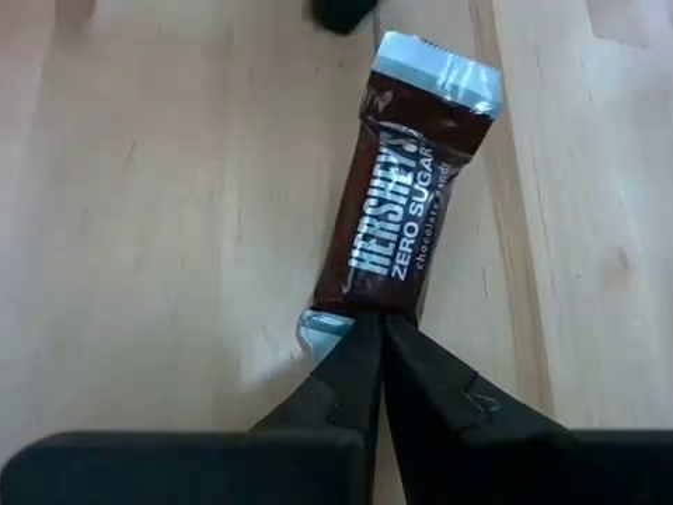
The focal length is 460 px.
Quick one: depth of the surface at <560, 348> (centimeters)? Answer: About 11 cm
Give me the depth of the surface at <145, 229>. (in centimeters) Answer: About 9 cm
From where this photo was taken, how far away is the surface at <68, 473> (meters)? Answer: About 0.04 m
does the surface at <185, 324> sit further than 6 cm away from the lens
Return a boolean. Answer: True
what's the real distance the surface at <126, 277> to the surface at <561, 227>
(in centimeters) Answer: About 11 cm
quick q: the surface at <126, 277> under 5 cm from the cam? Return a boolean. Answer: False
